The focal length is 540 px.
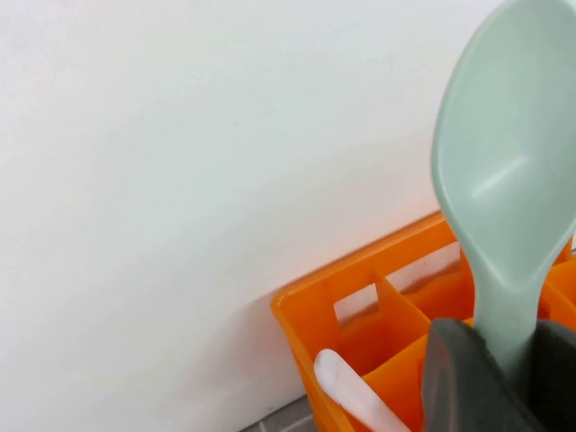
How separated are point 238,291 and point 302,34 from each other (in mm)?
160

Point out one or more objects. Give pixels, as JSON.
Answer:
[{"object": "pale handle", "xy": [347, 392]}, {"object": "spoon", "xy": [509, 170]}]

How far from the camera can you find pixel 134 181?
0.268 m

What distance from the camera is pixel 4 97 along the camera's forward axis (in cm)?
22.2

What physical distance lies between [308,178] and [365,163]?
0.038 metres

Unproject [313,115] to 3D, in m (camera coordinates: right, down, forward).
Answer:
(0.013, -0.055, 0.291)

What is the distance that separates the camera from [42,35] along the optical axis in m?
0.216

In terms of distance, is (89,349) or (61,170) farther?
(89,349)

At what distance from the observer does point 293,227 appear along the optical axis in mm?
328

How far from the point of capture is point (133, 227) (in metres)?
0.282

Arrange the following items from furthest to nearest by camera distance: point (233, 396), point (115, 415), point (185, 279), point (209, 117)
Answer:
point (233, 396), point (115, 415), point (185, 279), point (209, 117)

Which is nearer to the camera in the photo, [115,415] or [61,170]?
[61,170]

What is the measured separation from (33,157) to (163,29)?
8.1 centimetres

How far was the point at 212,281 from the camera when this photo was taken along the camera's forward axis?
0.326 meters

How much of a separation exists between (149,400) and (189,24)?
24.7cm

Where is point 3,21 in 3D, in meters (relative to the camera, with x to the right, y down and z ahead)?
(-0.109, -0.075, 0.207)

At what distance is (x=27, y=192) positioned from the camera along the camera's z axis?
24.8cm

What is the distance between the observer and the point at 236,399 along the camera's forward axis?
1.323ft
